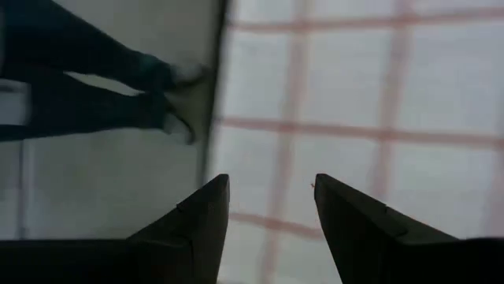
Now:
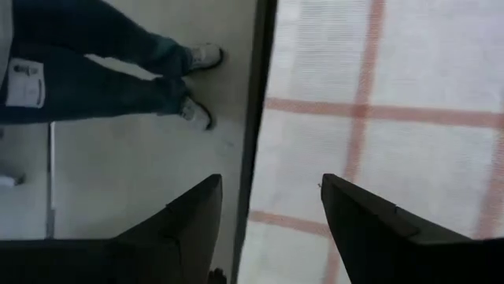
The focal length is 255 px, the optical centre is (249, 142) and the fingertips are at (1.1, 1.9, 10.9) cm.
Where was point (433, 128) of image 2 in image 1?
[336, 140]
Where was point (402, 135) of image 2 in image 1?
[317, 145]
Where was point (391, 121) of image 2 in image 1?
[309, 135]
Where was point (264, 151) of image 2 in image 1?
[221, 159]
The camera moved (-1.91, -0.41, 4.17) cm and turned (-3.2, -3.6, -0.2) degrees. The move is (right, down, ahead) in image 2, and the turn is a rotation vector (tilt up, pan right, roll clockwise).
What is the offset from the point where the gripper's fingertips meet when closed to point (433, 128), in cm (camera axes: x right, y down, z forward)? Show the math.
Match in image 1: (336, 140)
Lens distortion: small
Without the rotation = (336, 140) rotated by (3.2, 3.6, 0.2) degrees = (355, 126)
Shift in x = 355 - 433 = -78 px
Pixels from centre = 355 - 249 = 106 px
Depth = (focal length · move right - pixels from centre · move ahead) / shift = (255 · (-1.91) - 106 · 4.17) / (-78) = (-487.05 - 442.02) / (-78) = -929.07 / (-78) = 11.9 cm
Right of the camera = (x - centre x) · depth / focal length = (433 - 249) · 11.9 / 255 = 8.6 cm
Down from the camera = (y - centre y) · depth / focal length = (128 - 142) · 11.9 / 255 = -0.7 cm
From the fingertips = (right, down, depth) - fingertips = (8.6, -0.7, 11.9) - (1.1, 1.9, 10.9) = (7.5, -2.6, 1.0) cm
Between the fingers? no
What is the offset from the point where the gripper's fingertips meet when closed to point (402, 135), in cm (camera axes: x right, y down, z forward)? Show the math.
Match in image 1: (317, 145)
Lens distortion: small
Without the rotation = (317, 145) rotated by (3.2, 3.6, 0.2) degrees = (335, 131)
Shift in x = 335 - 402 = -67 px
Pixels from centre = 335 - 249 = 86 px
Depth = (focal length · move right - pixels from centre · move ahead) / shift = (255 · (-1.91) - 86 · 4.17) / (-67) = (-487.05 - 358.62) / (-67) = -845.67 / (-67) = 12.6 cm
Right of the camera = (x - centre x) · depth / focal length = (402 - 249) · 12.6 / 255 = 7.6 cm
Down from the camera = (y - centre y) · depth / focal length = (135 - 142) · 12.6 / 255 = -0.3 cm
From the fingertips = (right, down, depth) - fingertips = (7.6, -0.3, 12.6) - (1.1, 1.9, 10.9) = (6.5, -2.2, 1.7) cm
Between the fingers? no
